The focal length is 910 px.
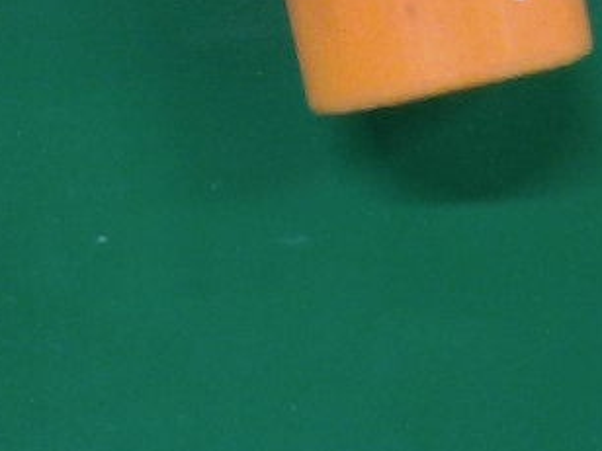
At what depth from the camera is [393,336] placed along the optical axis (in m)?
0.17

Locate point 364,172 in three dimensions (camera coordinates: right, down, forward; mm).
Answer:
(12, -10, 170)

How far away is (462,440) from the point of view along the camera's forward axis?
176 millimetres

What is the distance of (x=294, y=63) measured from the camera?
0.550 ft

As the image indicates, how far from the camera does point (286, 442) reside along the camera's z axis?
18.0cm

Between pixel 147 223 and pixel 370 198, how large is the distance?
4.3 centimetres

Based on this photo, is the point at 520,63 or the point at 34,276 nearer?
the point at 520,63

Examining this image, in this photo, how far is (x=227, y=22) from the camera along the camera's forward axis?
0.17 metres

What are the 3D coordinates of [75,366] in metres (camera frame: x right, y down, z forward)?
(-0.044, 0.027, 0.181)

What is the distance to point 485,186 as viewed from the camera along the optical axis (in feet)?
0.55

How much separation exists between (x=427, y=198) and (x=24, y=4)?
0.08 metres

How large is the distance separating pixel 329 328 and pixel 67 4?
79 mm

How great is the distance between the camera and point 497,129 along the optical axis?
6.49 inches

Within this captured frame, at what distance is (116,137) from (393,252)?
0.187ft

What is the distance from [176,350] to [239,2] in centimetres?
6.8

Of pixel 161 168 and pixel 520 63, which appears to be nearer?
pixel 520 63

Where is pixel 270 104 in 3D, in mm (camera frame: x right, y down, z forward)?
(-6, -23, 169)

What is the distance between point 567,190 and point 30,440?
0.12m

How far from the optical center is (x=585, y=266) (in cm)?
16.7

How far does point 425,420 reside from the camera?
177 mm

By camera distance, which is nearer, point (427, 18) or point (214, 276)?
point (427, 18)
